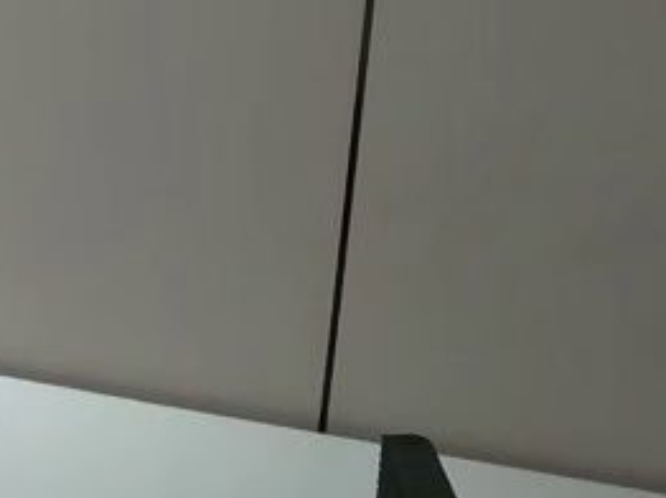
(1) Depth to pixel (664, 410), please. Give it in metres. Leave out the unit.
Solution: 0.548
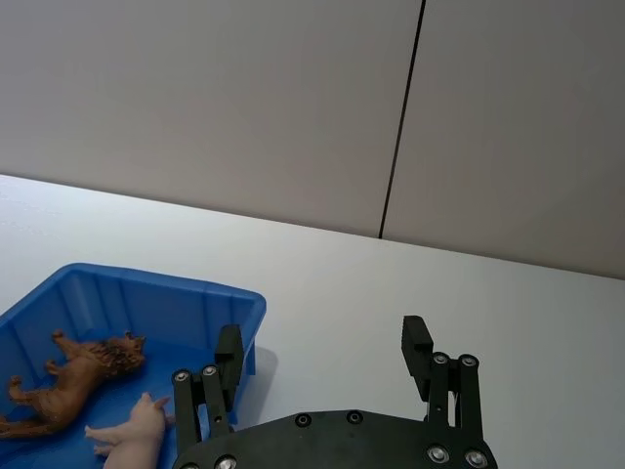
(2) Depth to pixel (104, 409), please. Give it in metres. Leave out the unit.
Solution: 0.286
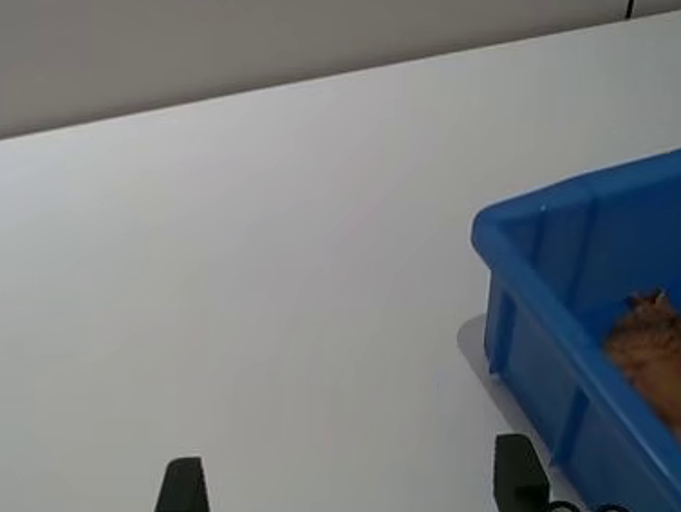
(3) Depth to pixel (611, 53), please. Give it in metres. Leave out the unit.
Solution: 0.489
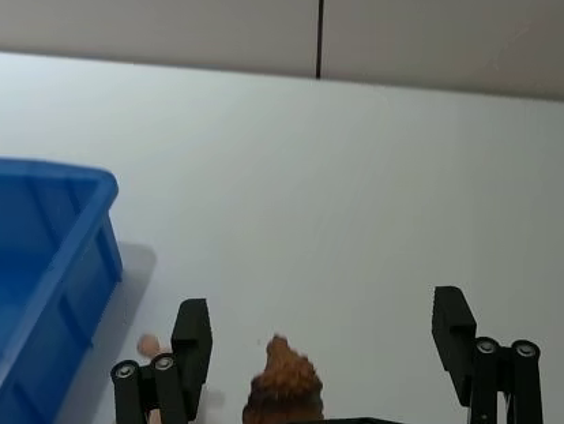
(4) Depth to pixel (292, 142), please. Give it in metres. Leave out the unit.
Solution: 0.438
